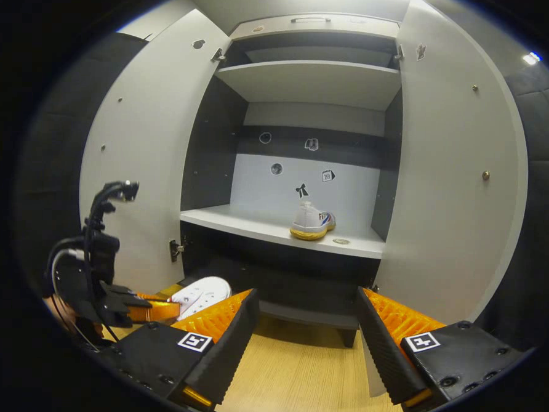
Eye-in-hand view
For this image, determine the depth of the surface at (232, 108).

55.3 cm

Do you think the matching white shoe located at (311, 220) or the surface at (239, 165) is closer to the camera?

The matching white shoe located at (311, 220)

please estimate depth for the surface at (363, 116)

53.2 cm

Say whether the surface at (356, 342) sits closer to the lens than the surface at (363, 217) does.

Yes

the camera and the surface at (181, 186) more than 70 cm apart?

No

How far does the surface at (324, 65) lie from the point of view of this shot?

33.6 cm

Estimate the distance that separates the surface at (232, 108) and the matching white shoe located at (311, 220).

48.4 cm

